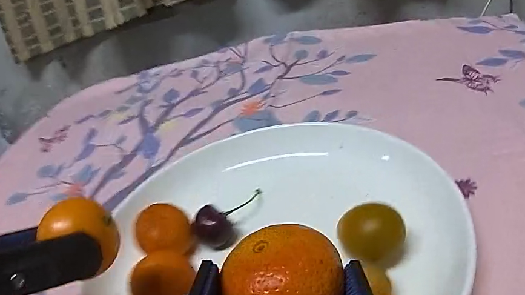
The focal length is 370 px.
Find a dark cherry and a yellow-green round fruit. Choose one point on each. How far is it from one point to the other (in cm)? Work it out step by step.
Dark cherry: pixel (214, 223), depth ≈ 25.0 cm
Yellow-green round fruit: pixel (371, 230), depth ≈ 20.1 cm
Gap across the image ≈ 9.6 cm
Depth gap = 25.0 − 20.1 = 4.9 cm
Distance = √(gap across the image² + depth gap²) = √(9.6² + 4.9²) = 10.8 cm
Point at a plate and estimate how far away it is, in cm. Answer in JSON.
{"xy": [401, 151], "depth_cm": 26.1}
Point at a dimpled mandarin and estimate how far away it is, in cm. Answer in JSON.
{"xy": [283, 281], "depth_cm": 10.8}
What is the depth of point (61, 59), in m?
1.119
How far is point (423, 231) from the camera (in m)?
0.220
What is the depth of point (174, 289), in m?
0.198
